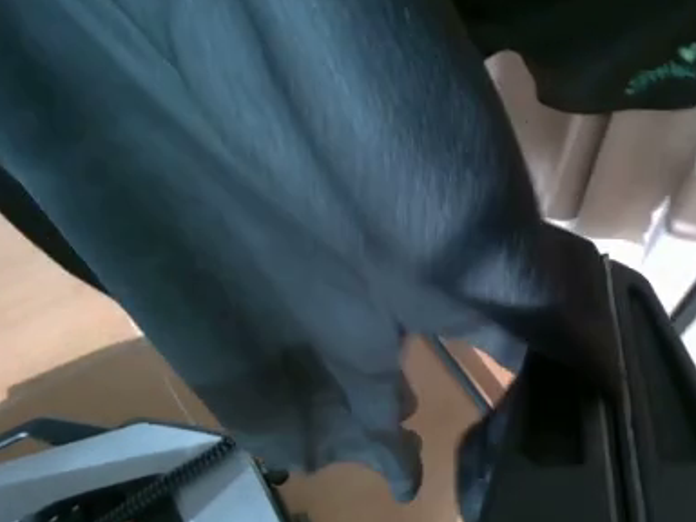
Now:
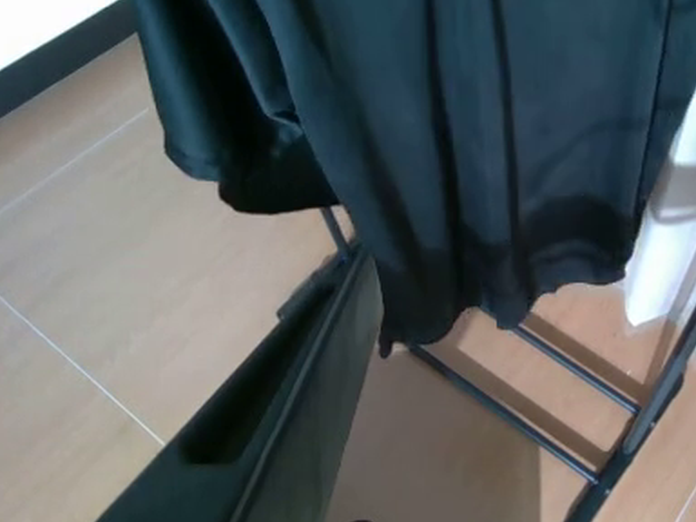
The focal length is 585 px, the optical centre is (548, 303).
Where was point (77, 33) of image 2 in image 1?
out of view
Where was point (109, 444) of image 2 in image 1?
[73, 295]
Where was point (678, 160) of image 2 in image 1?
out of view
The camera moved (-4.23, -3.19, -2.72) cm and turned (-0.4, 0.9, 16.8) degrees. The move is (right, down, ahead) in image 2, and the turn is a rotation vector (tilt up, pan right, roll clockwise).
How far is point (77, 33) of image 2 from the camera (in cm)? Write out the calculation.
Same point in image 1: out of view, so can't triangulate
Depth ≈ 154.5 cm
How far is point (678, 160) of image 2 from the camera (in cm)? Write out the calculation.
Same point in image 1: out of view, so can't triangulate
Depth ≈ 80.3 cm
